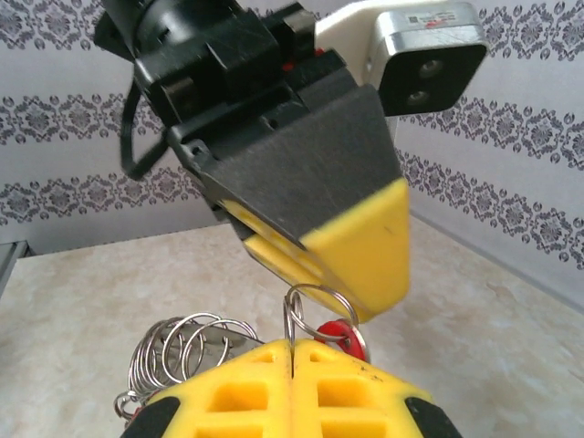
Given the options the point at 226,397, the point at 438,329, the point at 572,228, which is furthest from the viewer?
the point at 572,228

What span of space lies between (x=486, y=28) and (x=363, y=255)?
2.138ft

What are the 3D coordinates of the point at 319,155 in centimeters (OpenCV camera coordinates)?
(0.8, -1.9, 10.3)

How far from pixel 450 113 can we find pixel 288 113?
657 millimetres

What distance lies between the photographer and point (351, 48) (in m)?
0.152

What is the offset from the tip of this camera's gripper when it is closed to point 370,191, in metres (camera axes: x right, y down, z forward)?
(0.021, -0.044, 0.006)

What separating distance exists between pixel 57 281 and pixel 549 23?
31.04 inches

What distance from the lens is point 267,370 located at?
0.074 metres

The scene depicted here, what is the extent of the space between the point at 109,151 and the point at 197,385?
640mm

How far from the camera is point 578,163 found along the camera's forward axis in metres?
0.491

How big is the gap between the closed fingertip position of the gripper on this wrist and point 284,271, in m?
0.058

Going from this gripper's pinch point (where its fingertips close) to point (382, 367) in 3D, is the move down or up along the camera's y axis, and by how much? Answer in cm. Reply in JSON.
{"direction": "down", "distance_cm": 12.2}

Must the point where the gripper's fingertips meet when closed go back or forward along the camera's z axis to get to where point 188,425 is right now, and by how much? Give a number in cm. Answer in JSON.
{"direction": "back", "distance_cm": 3.6}

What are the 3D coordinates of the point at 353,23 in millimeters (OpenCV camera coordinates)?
(25, -81, 145)

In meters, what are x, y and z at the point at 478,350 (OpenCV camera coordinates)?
(0.216, 0.148, 0.412)

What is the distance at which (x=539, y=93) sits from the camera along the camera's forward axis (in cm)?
52.3

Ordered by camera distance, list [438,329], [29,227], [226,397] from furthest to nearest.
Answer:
[29,227], [438,329], [226,397]

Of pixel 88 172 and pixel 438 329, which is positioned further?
pixel 88 172

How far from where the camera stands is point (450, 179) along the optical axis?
2.279 ft

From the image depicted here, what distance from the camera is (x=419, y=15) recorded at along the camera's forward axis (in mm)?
145

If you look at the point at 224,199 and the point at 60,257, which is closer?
the point at 224,199

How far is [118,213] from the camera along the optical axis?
662 mm

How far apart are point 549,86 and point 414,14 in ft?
1.627

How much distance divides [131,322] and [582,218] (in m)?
0.620

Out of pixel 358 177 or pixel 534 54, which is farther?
pixel 534 54

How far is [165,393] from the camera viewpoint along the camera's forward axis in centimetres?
6.6

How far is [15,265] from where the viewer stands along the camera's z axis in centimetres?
54.6
